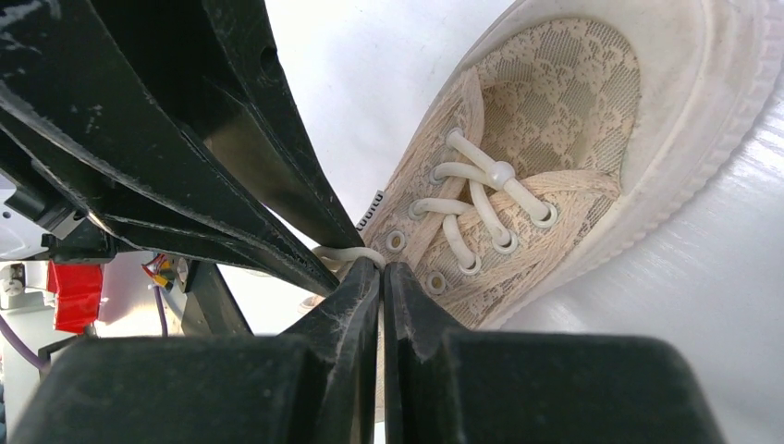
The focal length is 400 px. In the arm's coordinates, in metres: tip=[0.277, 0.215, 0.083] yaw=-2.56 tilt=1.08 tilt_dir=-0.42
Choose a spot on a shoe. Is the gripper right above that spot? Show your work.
Shoe: pixel (597, 105)
Going straight down, the gripper lands at: (488, 253)
Error right in the image ≈ 0.064 m
Error up in the image ≈ 0.056 m
Image right, in the arm's axes = (cos(yaw), sin(yaw)) = (cos(-2.56), sin(-2.56)) = (-0.836, -0.549)
Image up, in the arm's axes = (-sin(yaw), cos(yaw)) = (0.549, -0.836)
Move = error right × image right + error up × image up = 0.064 × (-0.836, -0.549) + 0.056 × (0.549, -0.836) = (-0.023, -0.082) m
Target = tip + move = (0.277, 0.215) + (-0.023, -0.082) = (0.254, 0.133) m
Length of the move = √((-0.023)² + (-0.082)²) = 0.085 m
Lined up (within 0.02 m)? 0.085 ≥ 0.02, so no
